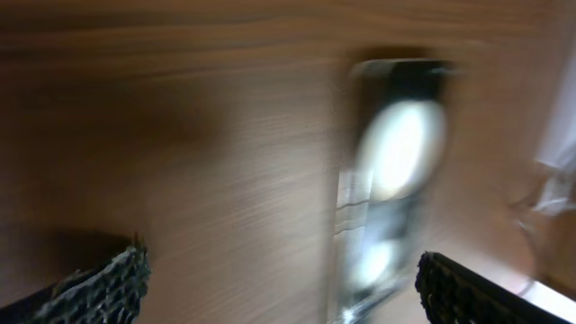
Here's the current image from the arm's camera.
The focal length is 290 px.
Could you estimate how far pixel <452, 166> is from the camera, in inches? Approximately 8.6 in.
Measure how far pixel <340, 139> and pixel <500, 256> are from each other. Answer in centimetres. Straight line: 36.8 cm.
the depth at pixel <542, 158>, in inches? Approximately 13.9 in.
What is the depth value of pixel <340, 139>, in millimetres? Roughly 141 mm from the viewpoint.
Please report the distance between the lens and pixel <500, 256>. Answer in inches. Roughly 14.8 in from the viewpoint.
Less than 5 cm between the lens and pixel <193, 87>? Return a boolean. false
